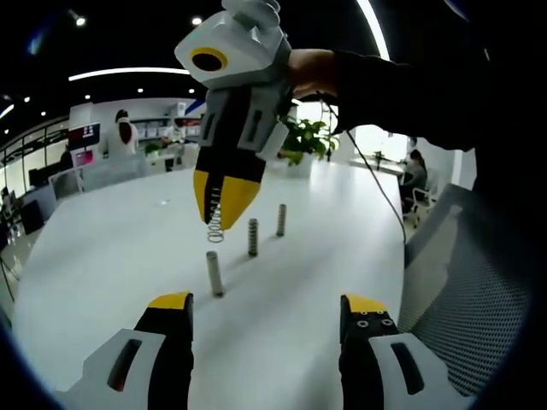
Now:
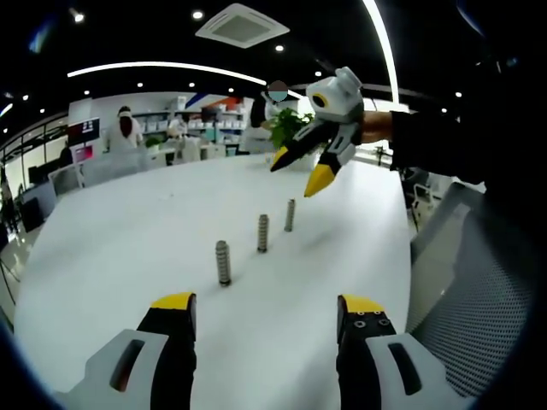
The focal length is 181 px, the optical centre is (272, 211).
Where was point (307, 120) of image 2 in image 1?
[303, 125]
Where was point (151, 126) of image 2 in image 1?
[151, 132]
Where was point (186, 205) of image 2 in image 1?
[182, 210]
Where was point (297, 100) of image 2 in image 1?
[296, 106]
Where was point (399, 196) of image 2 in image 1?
[394, 200]
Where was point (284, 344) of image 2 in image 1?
[269, 344]
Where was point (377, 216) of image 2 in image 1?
[371, 220]
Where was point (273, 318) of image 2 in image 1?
[259, 318]
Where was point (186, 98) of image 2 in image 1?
[186, 104]
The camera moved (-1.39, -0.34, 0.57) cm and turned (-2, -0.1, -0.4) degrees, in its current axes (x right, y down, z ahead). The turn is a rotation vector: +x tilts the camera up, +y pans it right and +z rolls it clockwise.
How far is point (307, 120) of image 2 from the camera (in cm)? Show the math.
Match in image 1: (303, 125)
Lens distortion: too large to triangulate
Estimated depth ~ 78.5 cm
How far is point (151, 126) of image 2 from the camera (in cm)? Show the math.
Match in image 1: (151, 132)
Lens distortion: too large to triangulate
Estimated depth ~ 325.3 cm
